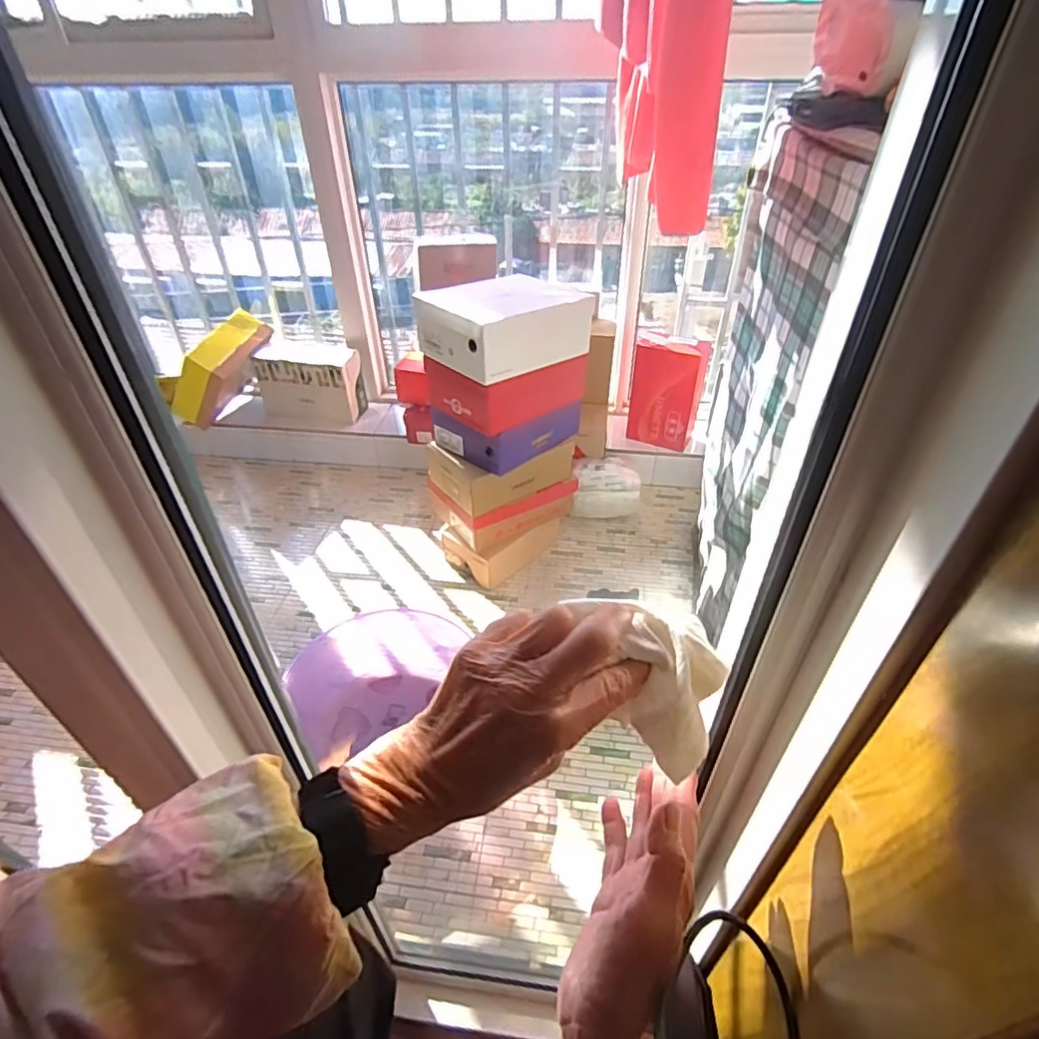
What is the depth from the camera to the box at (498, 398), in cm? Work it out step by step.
Edge pixels: (428, 393), (584, 390)
Physical size across the view: about 36.8 cm
Size in the image = sqrt((584 - 428)^2 + (393 - 390)^2) = 156 px
Focal length: about 570 px
Depth = focal length * physical size / size in the image = 570 * 36.8 / 156 = 134.5 cm
